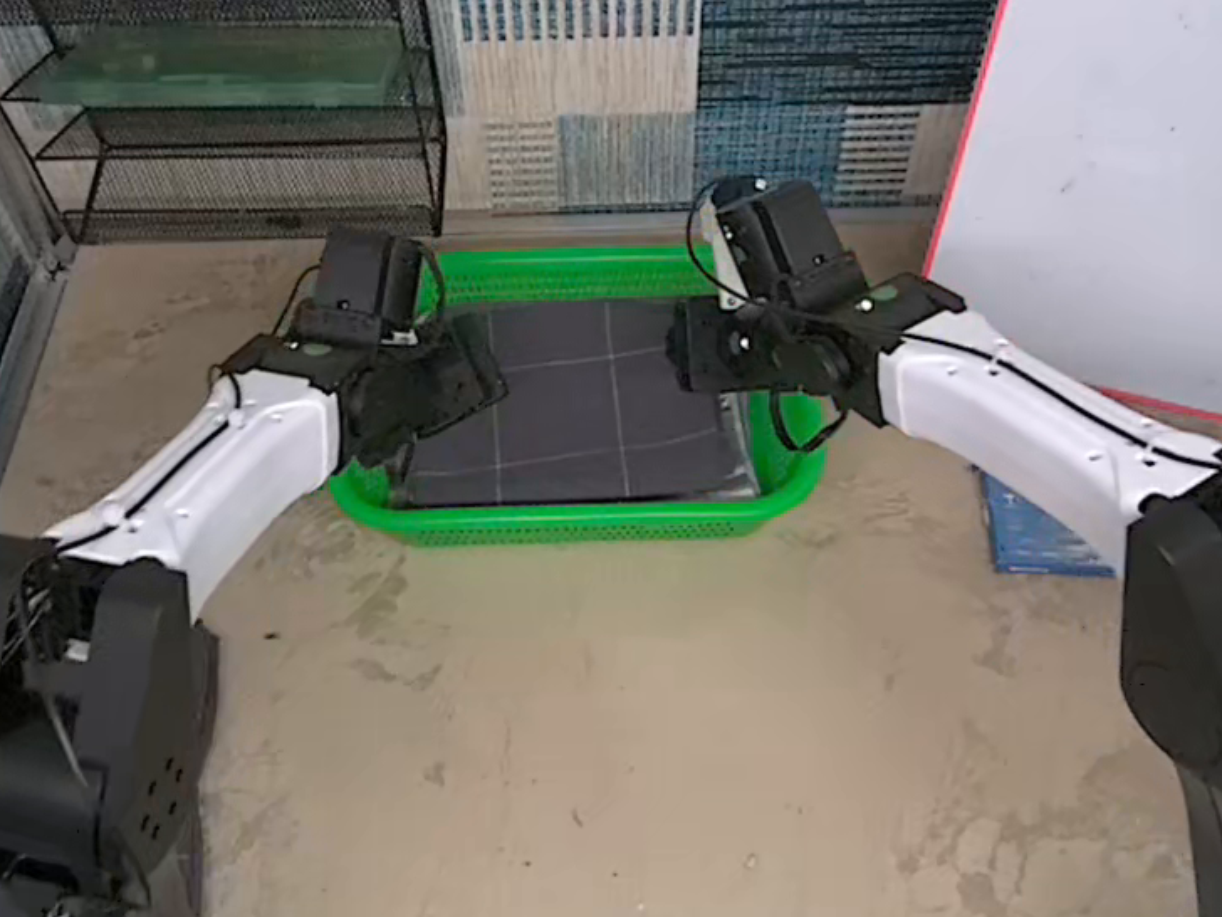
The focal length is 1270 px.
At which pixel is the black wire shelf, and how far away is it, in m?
(297, 104), 0.948 m
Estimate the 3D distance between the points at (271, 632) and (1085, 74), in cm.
74.6
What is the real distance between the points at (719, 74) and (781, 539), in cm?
42.2
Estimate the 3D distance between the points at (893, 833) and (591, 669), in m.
0.24
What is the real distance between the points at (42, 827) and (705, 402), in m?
0.63
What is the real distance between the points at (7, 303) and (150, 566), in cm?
80.5
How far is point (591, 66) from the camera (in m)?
1.14
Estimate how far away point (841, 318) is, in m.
0.72
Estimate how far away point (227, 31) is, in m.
1.08
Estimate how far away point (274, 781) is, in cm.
89.7
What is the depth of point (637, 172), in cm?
123.3
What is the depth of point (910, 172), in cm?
123.9
